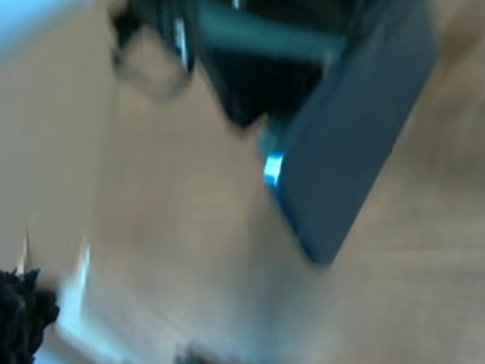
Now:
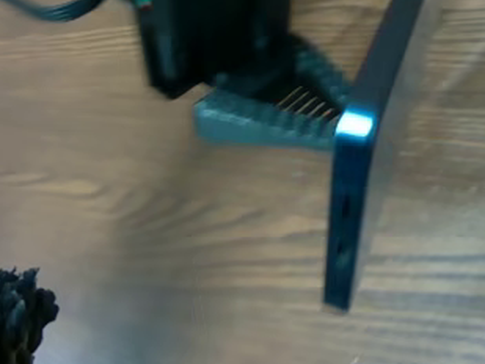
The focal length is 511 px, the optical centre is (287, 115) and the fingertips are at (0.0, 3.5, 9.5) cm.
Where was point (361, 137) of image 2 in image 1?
[274, 179]
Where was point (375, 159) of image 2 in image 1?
[302, 190]
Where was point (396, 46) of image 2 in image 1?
[313, 107]
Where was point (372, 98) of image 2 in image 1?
[285, 149]
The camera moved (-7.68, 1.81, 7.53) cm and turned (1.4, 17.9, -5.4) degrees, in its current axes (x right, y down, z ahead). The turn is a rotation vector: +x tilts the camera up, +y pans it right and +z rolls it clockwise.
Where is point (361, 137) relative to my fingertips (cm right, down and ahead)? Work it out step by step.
Same point in image 1: (274, 179)
Lens distortion: small
Without the rotation = (274, 179) rotated by (-1.4, -17.9, 5.4) degrees = (100, 187)
Shift in x = 100 - 361 = -261 px
Pixels from centre = 100 - 287 = -187 px
Depth = (focal length · move right - pixels from centre · move ahead) / shift = (511 · (-7.68) - (-187) · 7.53) / (-261) = (-3924.48 - (-1408.11)) / (-261) = -2516.37 / (-261) = 9.6 cm
Right of the camera = (x - centre x) · depth / focal length = (361 - 287) · 9.6 / 511 = 1.4 cm
Down from the camera = (y - centre y) · depth / focal length = (137 - 115) · 9.6 / 511 = 0.4 cm
Offset = (right, down, depth) - fingertips = (1.4, 0.4, 9.6) - (0.0, 3.5, 9.5) = (1.4, -3.1, 0.1) cm
Would closing now pinch that exact spot? no
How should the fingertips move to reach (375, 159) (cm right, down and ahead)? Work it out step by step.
Same point in image 1: (302, 190)
Lens distortion: small
Without the rotation = (302, 190) rotated by (-1.4, -17.9, 5.4) degrees = (130, 200)
Shift in x = 130 - 375 = -245 px
Pixels from centre = 130 - 287 = -157 px
Depth = (focal length · move right - pixels from centre · move ahead) / shift = (511 · (-7.68) - (-157) · 7.53) / (-245) = (-3924.48 - (-1182.21)) / (-245) = -2742.27 / (-245) = 11.2 cm
Right of the camera = (x - centre x) · depth / focal length = (375 - 287) · 11.2 / 511 = 1.9 cm
Down from the camera = (y - centre y) · depth / focal length = (159 - 115) · 11.2 / 511 = 1.0 cm
Offset = (right, down, depth) - fingertips = (1.9, 1.0, 11.2) - (0.0, 3.5, 9.5) = (1.9, -2.5, 1.7) cm
Would closing now pinch that exact spot? no
